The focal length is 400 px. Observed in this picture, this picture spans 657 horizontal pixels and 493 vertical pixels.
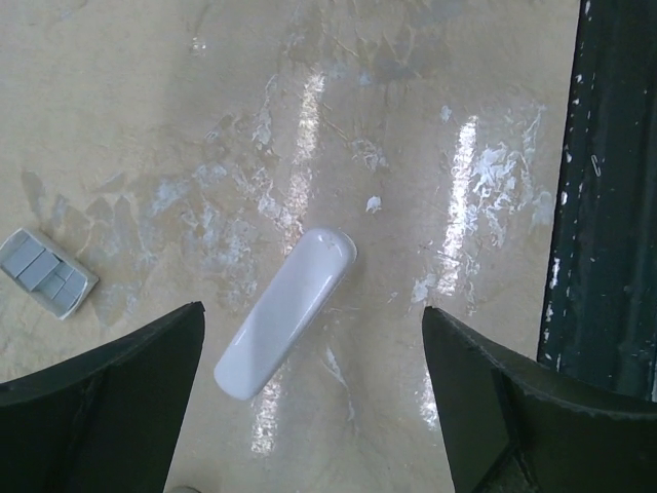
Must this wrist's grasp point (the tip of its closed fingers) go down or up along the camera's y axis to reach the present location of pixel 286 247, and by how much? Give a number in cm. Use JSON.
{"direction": "up", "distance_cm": 2.6}

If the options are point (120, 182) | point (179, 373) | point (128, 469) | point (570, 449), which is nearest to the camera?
point (570, 449)

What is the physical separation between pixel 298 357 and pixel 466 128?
6.79 inches

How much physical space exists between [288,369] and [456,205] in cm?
14.2

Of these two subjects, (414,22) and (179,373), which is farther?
(414,22)

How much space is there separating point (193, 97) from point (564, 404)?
0.843ft

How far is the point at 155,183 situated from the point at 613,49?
0.287 meters

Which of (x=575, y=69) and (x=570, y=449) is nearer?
(x=570, y=449)

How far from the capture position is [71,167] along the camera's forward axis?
0.843 ft

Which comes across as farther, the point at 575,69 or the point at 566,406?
the point at 575,69

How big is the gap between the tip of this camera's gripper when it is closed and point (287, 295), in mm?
47

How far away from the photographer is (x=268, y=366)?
198mm

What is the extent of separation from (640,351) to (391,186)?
6.70 inches

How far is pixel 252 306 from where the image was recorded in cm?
24.7

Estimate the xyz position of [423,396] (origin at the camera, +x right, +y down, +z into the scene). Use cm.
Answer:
(5.3, 8.8, 23.9)

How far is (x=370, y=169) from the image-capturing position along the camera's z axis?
0.244m

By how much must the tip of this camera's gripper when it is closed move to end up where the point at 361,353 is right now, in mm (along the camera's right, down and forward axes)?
(24, 38, 94)

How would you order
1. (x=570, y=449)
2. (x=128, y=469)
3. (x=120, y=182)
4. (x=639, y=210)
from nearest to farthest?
(x=570, y=449) → (x=128, y=469) → (x=639, y=210) → (x=120, y=182)

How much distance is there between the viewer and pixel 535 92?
0.781ft

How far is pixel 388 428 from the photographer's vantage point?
240mm

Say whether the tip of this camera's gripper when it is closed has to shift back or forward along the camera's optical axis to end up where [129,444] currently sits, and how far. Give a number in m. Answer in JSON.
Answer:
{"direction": "back", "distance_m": 0.055}

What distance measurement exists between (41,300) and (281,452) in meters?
0.176

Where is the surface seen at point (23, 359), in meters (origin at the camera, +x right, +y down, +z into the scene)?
(-0.203, 0.072, 0.257)

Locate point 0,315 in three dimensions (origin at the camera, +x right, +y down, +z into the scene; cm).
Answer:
(-21.9, 4.3, 25.8)

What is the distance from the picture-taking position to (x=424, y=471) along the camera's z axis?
0.781ft

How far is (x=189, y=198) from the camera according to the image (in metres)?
0.251

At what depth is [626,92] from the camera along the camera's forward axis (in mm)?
229
